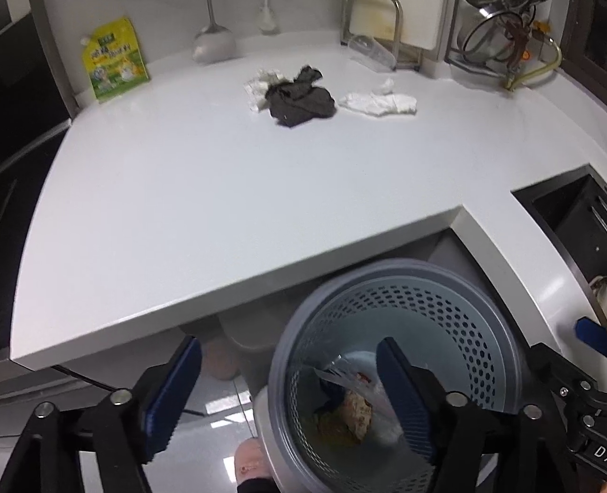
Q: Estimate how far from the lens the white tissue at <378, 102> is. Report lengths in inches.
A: 14.6 in
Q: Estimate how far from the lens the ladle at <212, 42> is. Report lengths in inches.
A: 18.4 in
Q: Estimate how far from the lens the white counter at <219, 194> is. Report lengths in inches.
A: 10.5 in
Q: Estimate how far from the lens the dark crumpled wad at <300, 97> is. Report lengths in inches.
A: 13.2 in
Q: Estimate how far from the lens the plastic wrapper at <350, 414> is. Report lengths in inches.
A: 16.0 in
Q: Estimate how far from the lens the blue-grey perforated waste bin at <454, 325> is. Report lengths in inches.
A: 12.7 in
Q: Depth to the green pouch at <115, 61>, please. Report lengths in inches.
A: 16.8 in
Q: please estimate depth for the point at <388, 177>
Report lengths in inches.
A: 11.3 in
